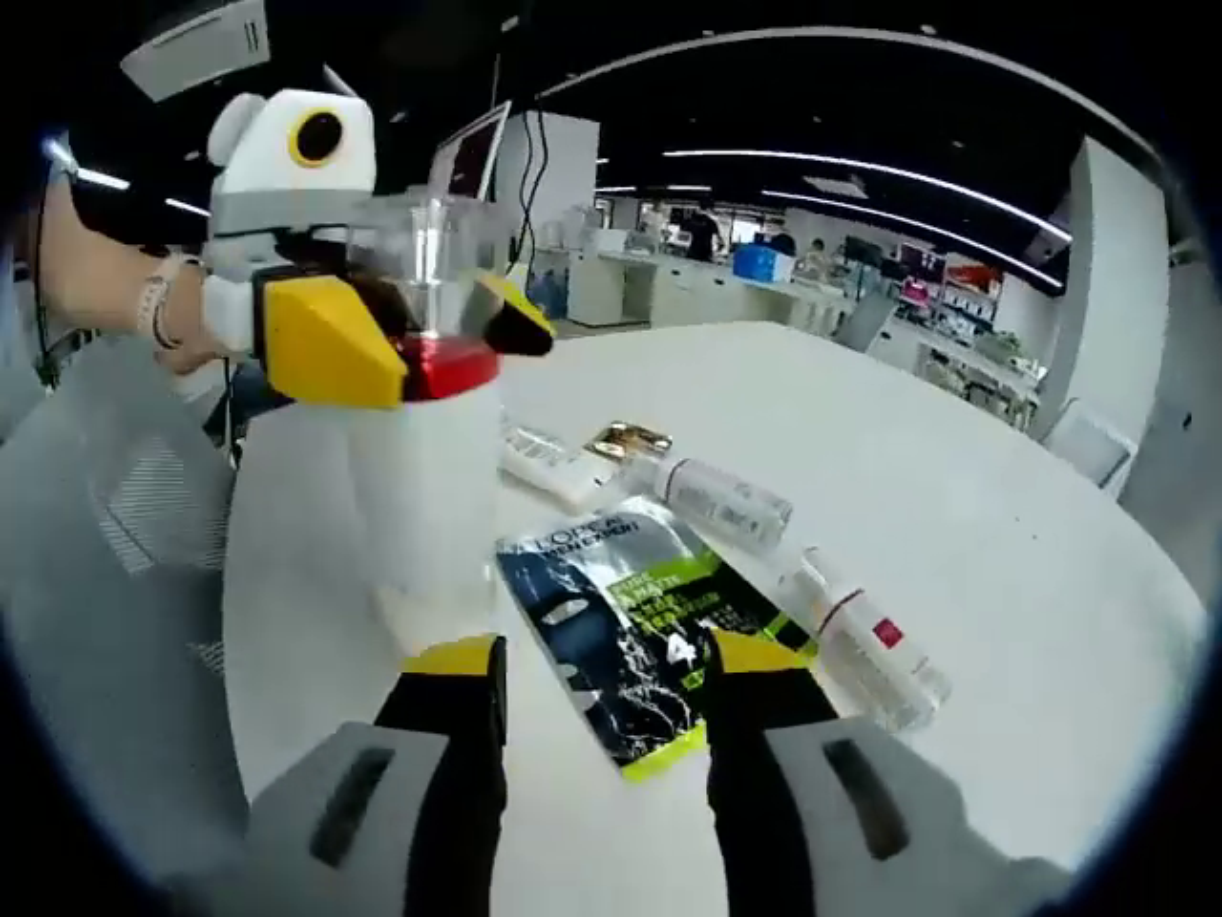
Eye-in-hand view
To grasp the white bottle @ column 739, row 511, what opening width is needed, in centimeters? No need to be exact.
3 cm.
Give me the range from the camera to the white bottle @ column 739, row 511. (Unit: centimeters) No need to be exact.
24 cm.
